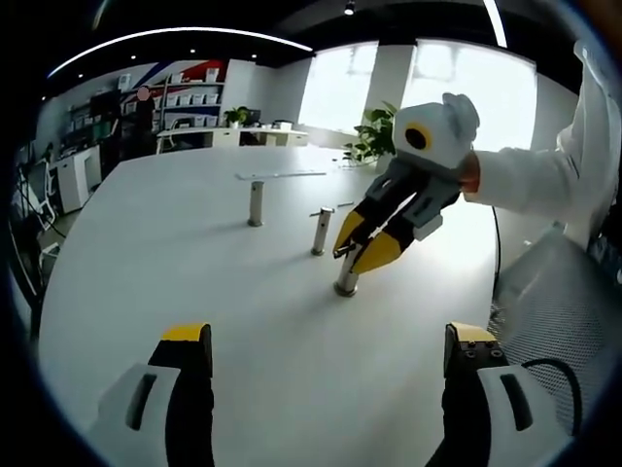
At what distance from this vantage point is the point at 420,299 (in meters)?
0.226

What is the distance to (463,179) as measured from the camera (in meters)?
0.169

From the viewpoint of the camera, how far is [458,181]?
0.166 metres

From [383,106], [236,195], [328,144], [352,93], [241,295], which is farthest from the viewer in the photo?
[328,144]

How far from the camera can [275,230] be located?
299mm

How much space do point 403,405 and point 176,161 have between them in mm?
860

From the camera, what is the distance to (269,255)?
0.803 ft

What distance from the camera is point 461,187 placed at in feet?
0.560

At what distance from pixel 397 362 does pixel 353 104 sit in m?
3.615

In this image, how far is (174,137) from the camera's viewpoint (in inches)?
113.95

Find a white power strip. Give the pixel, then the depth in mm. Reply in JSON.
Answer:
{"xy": [277, 175], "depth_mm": 544}

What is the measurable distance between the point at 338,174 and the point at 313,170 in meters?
0.090

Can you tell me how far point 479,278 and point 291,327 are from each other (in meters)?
0.332

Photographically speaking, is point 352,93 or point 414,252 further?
point 352,93

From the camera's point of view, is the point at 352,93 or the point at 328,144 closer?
the point at 352,93

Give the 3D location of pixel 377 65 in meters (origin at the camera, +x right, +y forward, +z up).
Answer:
(0.805, 2.230, 2.592)

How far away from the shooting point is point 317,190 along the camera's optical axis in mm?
494

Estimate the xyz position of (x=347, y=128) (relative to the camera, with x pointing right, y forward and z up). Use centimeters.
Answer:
(39.0, 311.7, 182.4)
